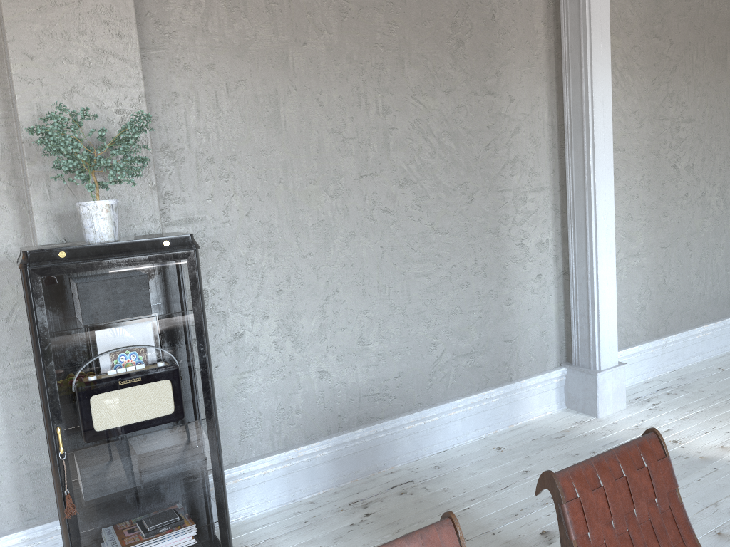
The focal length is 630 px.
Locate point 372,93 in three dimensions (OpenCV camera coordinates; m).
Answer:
(-0.11, -0.96, 3.35)

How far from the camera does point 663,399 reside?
4.33 meters

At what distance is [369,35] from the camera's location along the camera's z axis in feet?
10.9

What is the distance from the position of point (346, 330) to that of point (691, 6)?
364 cm

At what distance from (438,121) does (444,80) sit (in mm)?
233

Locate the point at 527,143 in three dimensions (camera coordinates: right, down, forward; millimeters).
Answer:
(852, -817, 3965)

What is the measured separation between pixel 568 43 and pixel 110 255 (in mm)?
3013

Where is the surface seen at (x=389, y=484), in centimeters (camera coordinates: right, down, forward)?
(-1, 113, 339)

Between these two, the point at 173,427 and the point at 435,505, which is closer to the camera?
the point at 173,427

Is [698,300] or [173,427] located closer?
[173,427]

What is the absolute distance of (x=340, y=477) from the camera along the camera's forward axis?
11.2 feet

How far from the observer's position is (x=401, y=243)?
3527 mm

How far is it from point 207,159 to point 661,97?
3375mm

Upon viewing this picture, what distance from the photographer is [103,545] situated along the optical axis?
7.31 feet

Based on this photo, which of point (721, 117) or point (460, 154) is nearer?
point (460, 154)

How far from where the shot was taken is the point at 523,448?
12.2 feet

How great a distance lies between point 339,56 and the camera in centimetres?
324

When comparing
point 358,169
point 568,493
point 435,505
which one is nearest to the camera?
point 568,493

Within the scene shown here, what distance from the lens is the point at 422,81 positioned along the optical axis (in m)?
3.51

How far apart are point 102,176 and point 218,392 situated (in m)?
1.14

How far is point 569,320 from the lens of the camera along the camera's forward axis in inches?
167

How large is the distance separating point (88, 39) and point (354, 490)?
2.45 metres

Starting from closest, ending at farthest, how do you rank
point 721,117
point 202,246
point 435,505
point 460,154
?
1. point 202,246
2. point 435,505
3. point 460,154
4. point 721,117
